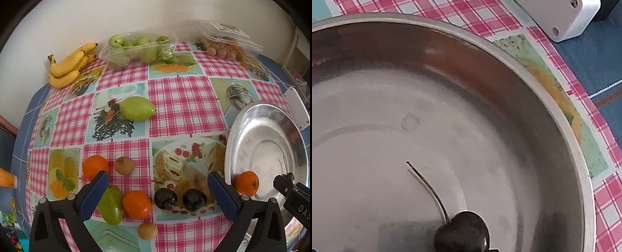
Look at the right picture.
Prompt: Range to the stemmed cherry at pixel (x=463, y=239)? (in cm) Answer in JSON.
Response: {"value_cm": 12.4}

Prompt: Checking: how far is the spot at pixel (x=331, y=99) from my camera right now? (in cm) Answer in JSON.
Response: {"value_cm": 16.0}

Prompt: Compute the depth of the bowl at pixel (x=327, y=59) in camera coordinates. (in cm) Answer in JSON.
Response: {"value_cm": 15.7}

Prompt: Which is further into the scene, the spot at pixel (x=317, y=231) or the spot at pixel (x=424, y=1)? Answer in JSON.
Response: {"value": "spot at pixel (x=424, y=1)"}

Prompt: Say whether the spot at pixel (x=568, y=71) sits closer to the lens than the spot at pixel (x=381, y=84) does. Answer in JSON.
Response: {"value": false}

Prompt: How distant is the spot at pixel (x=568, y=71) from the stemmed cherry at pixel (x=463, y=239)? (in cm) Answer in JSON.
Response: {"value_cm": 14.8}

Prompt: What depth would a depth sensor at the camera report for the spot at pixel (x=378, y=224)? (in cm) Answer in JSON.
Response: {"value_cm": 13.9}

